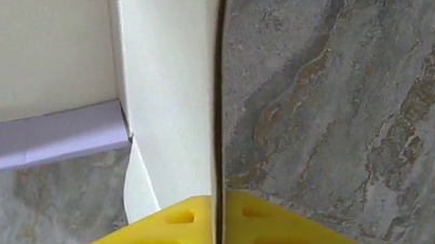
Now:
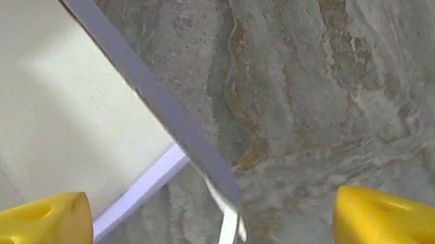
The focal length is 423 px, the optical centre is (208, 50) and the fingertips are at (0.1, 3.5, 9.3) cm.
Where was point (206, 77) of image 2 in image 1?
[255, 88]
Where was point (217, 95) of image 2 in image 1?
[252, 110]
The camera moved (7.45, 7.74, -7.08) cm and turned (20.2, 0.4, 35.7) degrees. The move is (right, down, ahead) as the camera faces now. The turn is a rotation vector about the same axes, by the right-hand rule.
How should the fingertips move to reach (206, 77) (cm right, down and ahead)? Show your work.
In image 1: (255, 88)
Lens distortion: small
With the camera's turn undone = (255, 88) rotated by (-20.2, -0.4, -35.7) degrees = (318, 201)
Shift in y = 201 - 77 = 124 px
Pixels from centre = 201 - 50 = 151 px
Depth = (focal length · move down - pixels from centre · move ahead) / shift = (423 · 7.74 - 151 · (-7.08)) / 124 = (3274.02 - (-1069.08)) / 124 = 4343.1 / 124 = 35.0 cm
Right of the camera = (x - centre x) · depth / focal length = (206 - 208) · 35.0 / 423 = -0.2 cm
Down from the camera = (y - centre y) · depth / focal length = (77 - 50) · 35.0 / 423 = 2.2 cm
From the fingertips = (right, down, depth) - fingertips = (-0.2, 2.2, 35.0) - (0.1, 3.5, 9.3) = (-0.3, -1.3, 25.7) cm
Would closing now pinch that exact spot? no
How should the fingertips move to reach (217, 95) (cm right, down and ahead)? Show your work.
In image 1: (252, 110)
Lens distortion: small
With the camera's turn undone = (252, 110) rotated by (-20.2, -0.4, -35.7) degrees = (332, 224)
Shift in y = 224 - 95 = 129 px
Pixels from centre = 224 - 50 = 174 px
Depth = (focal length · move down - pixels from centre · move ahead) / shift = (423 · 7.74 - 174 · (-7.08)) / 129 = (3274.02 - (-1231.92)) / 129 = 4505.94 / 129 = 34.9 cm
Right of the camera = (x - centre x) · depth / focal length = (217 - 208) · 34.9 / 423 = 0.7 cm
Down from the camera = (y - centre y) · depth / focal length = (95 - 50) · 34.9 / 423 = 3.7 cm
From the fingertips = (right, down, depth) - fingertips = (0.7, 3.7, 34.9) - (0.1, 3.5, 9.3) = (0.6, 0.2, 25.6) cm
Would closing now pinch that exact spot? no
